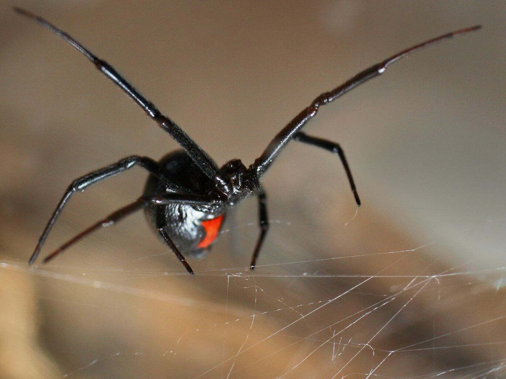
What's the biggest dimension of the black widow spider near <195, 173>?
3.4cm

How far does the black widow spider near <195, 173> lie from the point of view of this shot?
5.0cm

